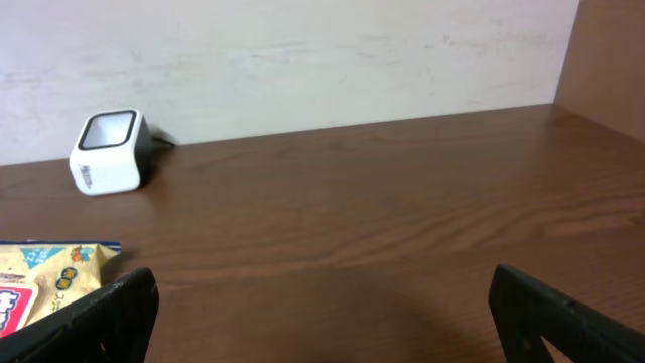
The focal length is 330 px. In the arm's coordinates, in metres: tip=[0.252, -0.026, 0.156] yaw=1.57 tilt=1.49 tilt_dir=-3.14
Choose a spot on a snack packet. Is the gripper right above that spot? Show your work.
Snack packet: pixel (50, 270)
Where the gripper would land: below the image
Error right in the image: about -0.246 m
Error up in the image: about 0.141 m
Image right, in the arm's axes = (cos(yaw), sin(yaw)) = (cos(1.57), sin(1.57)) = (0.001, 1.000)
Image up, in the arm's axes = (-sin(yaw), cos(yaw)) = (-1.000, 0.001)
Move = error right * image right + error up * image up = -0.246 * (0.001, 1.000) + 0.141 * (-1.000, 0.001) = (-0.141, -0.246) m
New position = tip + move = (0.252, -0.026) + (-0.141, -0.246) = (0.111, -0.272) m
Length of the move = sqrt((-0.141)^2 + (-0.246)^2) = 0.284 m
Lined up (within 0.02 m)? 0.284 >= 0.02, so no
